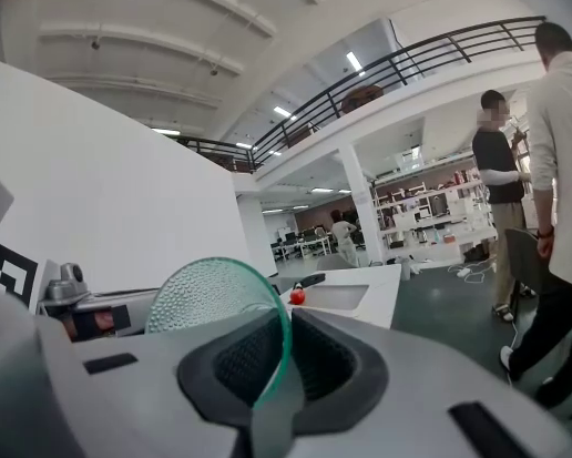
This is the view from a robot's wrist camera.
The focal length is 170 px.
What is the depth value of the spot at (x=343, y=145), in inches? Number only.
105.3
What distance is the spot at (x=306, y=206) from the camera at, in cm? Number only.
743.2
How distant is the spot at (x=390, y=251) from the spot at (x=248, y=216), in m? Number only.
4.148
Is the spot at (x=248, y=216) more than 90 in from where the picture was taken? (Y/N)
Y
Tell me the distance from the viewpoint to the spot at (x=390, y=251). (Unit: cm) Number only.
274.3
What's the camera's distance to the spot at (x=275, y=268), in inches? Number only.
220.8
